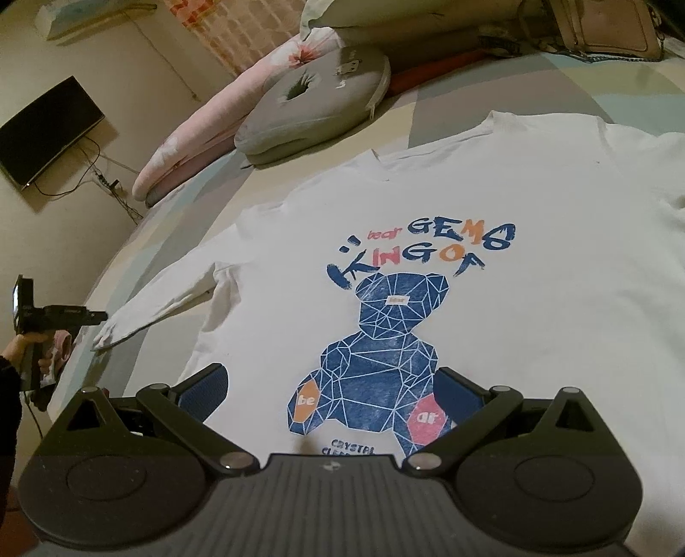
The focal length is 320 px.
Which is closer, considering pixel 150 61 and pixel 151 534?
pixel 151 534

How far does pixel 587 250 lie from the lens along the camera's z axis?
0.142m

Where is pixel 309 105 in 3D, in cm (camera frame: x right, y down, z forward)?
(-3.6, -30.6, 45.5)

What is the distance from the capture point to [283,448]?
177mm

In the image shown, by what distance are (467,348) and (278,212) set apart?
0.306 m

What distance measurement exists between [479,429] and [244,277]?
0.298 metres

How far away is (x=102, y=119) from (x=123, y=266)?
1.371 metres

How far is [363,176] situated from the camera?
0.333m

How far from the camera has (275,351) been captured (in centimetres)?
23.7

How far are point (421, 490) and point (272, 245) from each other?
1.058ft

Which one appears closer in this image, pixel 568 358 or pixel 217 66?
pixel 568 358

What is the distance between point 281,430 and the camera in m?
0.187

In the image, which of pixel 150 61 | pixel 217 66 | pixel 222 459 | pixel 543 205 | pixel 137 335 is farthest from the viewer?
pixel 217 66

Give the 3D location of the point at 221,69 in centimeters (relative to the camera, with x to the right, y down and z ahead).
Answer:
(-92.1, -186.5, 205.7)

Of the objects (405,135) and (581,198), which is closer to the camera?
(581,198)

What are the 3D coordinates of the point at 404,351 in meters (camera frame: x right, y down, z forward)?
(0.042, 0.033, 0.178)

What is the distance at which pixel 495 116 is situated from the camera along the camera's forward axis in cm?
25.8

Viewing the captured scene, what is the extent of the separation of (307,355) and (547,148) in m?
0.261

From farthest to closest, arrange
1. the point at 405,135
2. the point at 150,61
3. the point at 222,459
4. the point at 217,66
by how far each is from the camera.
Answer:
the point at 217,66
the point at 150,61
the point at 405,135
the point at 222,459

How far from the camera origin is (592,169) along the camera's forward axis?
167mm

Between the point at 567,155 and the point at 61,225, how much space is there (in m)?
2.000

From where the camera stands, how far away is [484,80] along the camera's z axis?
0.355 metres

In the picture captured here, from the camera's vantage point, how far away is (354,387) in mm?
182
